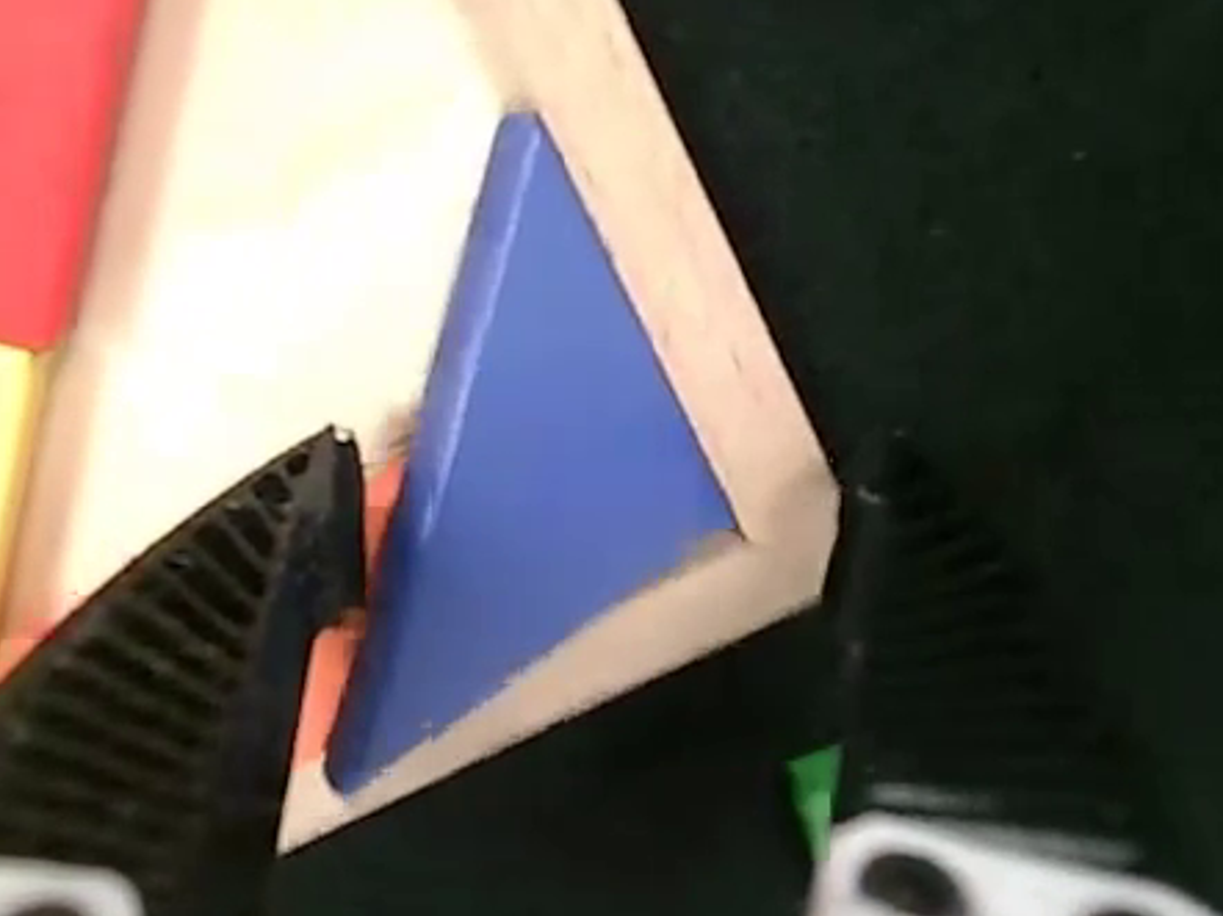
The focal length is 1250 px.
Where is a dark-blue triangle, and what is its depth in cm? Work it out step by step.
Location: (560, 482)
Edge pixels: (412, 446), (717, 527)
Apparent size = √((717 − 412)² + (527 − 446)²) = 316 px
Physical size ≈ 3.4 cm
Depth = focal length × physical size ÷ apparent size = 1250 × 3.4 ÷ 316 = 13.4 cm
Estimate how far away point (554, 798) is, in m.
0.150
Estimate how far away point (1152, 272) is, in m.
0.132
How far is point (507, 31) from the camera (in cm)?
11.4
